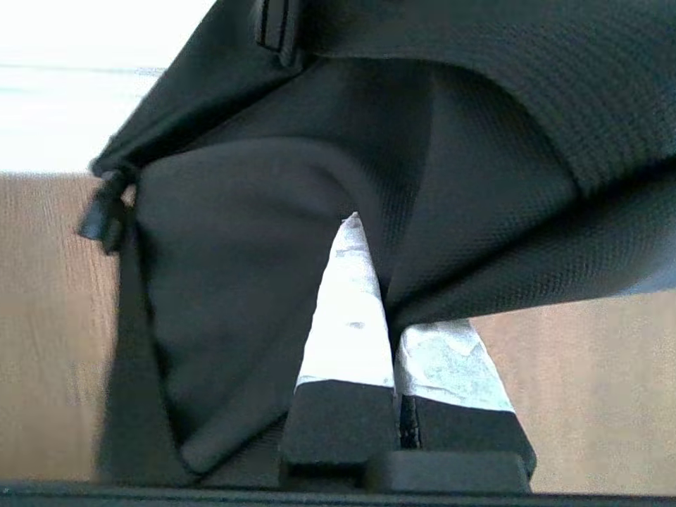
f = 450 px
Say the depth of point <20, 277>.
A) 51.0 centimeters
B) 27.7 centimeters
A
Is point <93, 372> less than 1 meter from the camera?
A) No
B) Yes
B
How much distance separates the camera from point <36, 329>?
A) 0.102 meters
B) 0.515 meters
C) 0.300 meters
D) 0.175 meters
B
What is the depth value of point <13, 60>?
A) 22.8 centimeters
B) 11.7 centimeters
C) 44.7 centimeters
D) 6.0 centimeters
C
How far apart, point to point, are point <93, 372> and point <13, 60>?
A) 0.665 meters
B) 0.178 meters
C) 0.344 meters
C
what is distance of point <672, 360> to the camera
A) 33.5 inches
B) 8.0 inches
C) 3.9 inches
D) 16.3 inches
A
